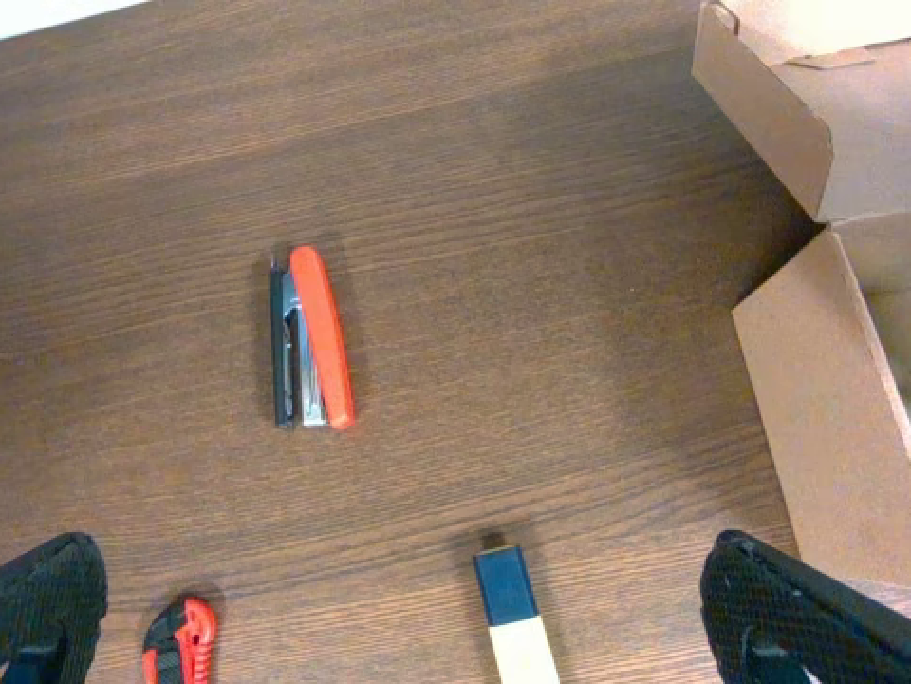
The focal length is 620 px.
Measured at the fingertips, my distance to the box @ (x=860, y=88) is 304 mm.
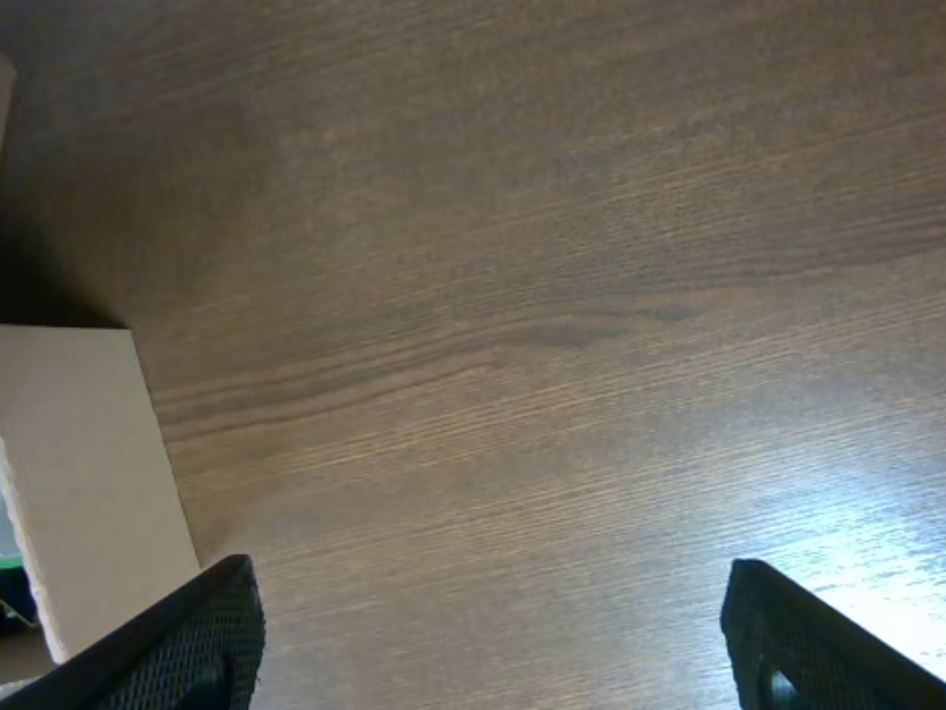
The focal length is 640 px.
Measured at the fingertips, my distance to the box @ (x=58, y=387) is 267 mm.
